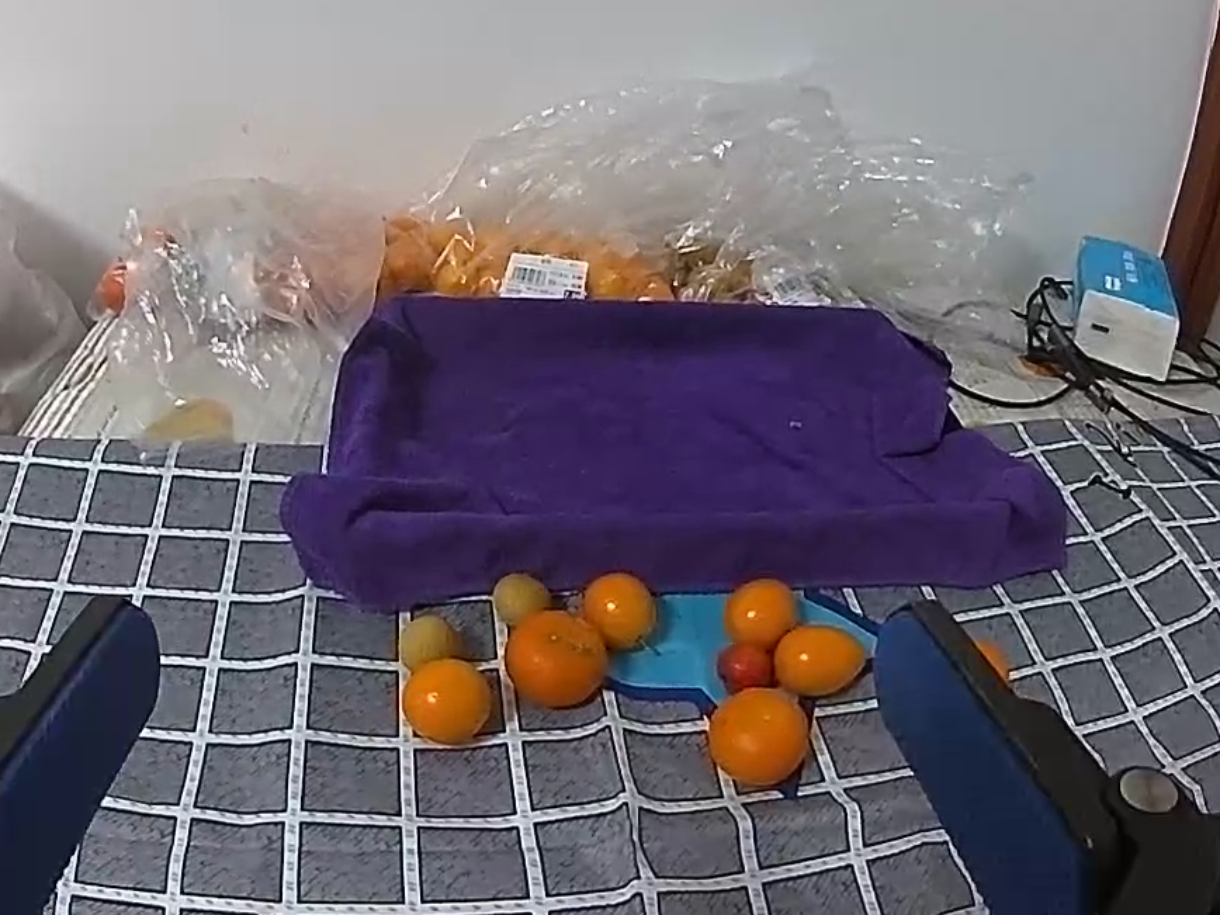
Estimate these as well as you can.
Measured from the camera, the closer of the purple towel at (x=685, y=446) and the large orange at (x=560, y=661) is the large orange.
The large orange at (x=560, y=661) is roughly 4.1 centimetres across.
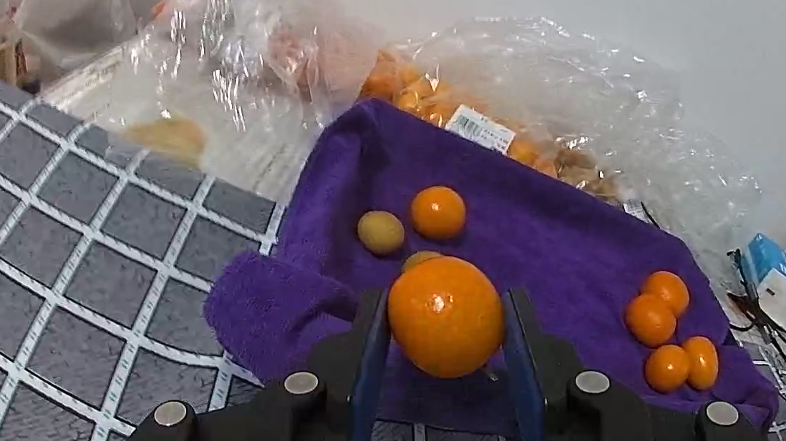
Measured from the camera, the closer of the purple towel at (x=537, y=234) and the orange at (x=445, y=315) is the orange.
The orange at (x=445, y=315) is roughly 2.8 centimetres across.
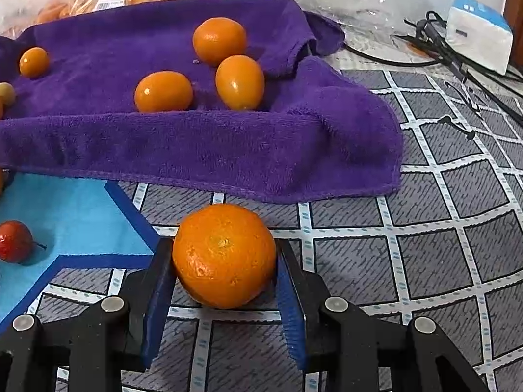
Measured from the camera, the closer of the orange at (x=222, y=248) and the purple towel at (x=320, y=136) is the orange.
